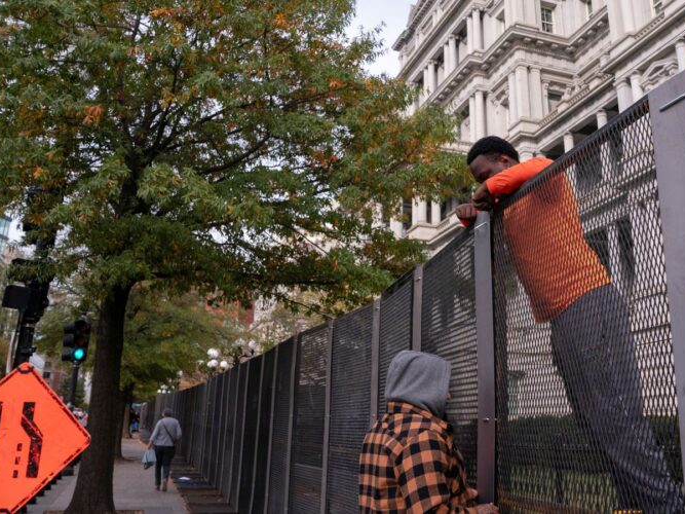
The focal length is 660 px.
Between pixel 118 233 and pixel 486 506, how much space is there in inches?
316

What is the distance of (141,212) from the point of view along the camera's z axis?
10659mm

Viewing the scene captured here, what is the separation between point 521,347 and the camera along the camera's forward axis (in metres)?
3.10

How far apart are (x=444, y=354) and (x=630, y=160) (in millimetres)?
1901

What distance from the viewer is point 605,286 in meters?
2.52

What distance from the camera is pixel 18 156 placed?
28.8 ft

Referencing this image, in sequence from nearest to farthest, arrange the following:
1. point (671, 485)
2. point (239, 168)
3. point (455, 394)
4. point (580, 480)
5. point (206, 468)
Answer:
point (671, 485) < point (580, 480) < point (455, 394) < point (239, 168) < point (206, 468)

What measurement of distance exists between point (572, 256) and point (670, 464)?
3.00 feet

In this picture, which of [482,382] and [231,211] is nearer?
[482,382]

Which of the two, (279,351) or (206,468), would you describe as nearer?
(279,351)

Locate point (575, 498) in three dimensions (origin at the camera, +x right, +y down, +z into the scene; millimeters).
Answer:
(902, 932, 2543)

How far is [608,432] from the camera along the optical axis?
236 cm

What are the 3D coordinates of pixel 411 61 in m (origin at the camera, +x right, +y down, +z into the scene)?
(5.29, -15.02, 50.76)

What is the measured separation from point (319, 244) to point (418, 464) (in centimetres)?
1120

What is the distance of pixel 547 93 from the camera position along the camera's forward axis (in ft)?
120

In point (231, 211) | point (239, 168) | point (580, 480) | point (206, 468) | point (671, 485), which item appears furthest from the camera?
point (206, 468)

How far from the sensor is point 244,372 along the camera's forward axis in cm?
1289

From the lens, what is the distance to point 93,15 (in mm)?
9470

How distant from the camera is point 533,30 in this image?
3629cm

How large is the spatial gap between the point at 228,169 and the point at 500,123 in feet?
96.6

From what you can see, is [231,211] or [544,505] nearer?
[544,505]

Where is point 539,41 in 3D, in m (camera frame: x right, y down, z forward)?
(10.90, -11.89, 36.37)

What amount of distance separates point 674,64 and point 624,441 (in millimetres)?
25285
